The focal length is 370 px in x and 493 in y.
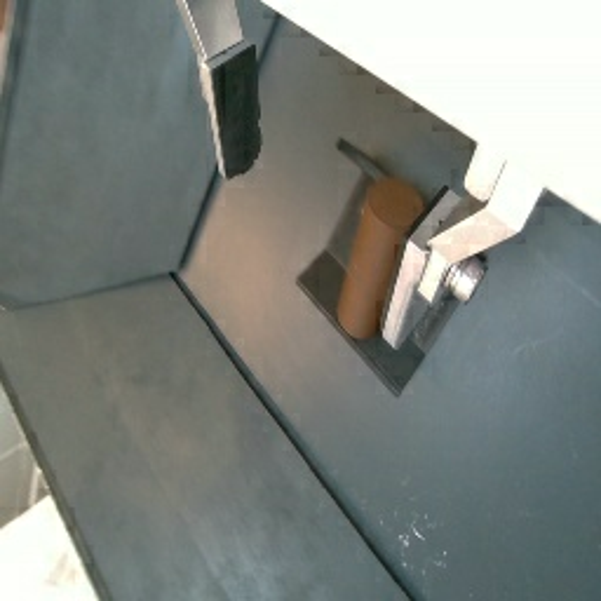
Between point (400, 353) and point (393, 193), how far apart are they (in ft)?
0.373

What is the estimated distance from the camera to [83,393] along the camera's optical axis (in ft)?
1.354

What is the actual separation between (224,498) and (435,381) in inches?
8.84

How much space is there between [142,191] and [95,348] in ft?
0.497

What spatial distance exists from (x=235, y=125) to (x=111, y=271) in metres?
0.365

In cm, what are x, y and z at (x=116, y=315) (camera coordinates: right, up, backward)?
(-21.9, -1.4, -45.0)

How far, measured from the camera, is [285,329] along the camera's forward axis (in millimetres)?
398

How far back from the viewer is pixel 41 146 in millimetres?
389

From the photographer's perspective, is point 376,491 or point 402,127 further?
point 376,491

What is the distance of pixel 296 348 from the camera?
0.392 metres

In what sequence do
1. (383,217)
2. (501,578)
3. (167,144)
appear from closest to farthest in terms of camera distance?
1. (383,217)
2. (501,578)
3. (167,144)

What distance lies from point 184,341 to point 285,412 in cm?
13.7

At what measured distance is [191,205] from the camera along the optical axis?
0.433 metres

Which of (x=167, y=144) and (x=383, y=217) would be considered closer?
(x=383, y=217)

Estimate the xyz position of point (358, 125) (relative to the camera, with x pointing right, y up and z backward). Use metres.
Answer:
(0.060, 0.122, -0.341)

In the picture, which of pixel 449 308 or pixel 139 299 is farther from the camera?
pixel 139 299

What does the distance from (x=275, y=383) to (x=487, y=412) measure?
0.210 metres

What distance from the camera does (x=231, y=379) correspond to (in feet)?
1.378

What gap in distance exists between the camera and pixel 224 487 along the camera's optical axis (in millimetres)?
376

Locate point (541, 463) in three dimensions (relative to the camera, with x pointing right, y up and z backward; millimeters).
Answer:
(196, -97, -287)

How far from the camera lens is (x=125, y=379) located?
419 millimetres

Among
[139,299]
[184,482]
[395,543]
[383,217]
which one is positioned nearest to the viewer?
[383,217]

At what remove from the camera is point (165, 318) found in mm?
449
